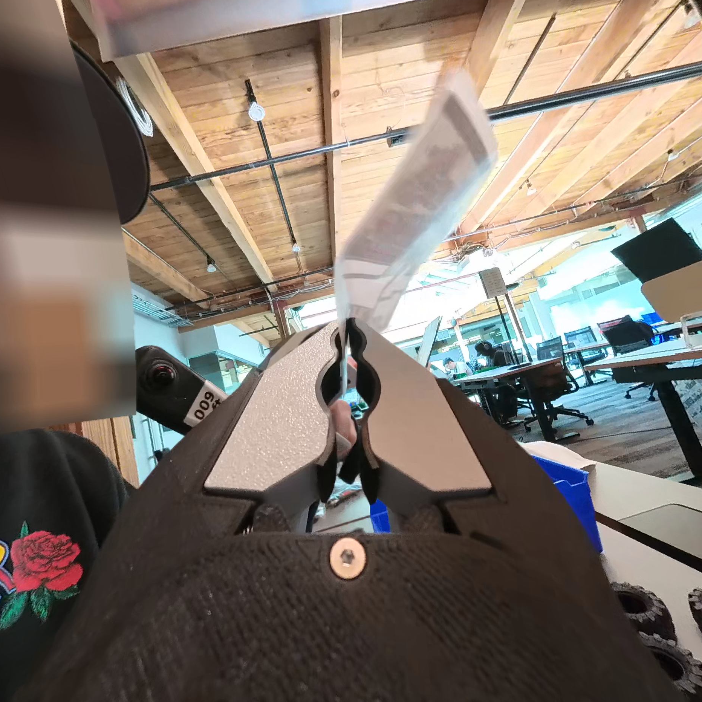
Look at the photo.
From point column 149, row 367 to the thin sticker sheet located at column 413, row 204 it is 0.2 metres.
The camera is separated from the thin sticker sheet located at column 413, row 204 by 0.1 metres.
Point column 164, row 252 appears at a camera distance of 4.0 metres.
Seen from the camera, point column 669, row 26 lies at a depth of 2.8 metres.
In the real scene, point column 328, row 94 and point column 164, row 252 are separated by 2.9 metres, point to point.
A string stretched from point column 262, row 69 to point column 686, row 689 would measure 3.2 metres.
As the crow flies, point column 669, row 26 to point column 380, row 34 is 2.9 metres.
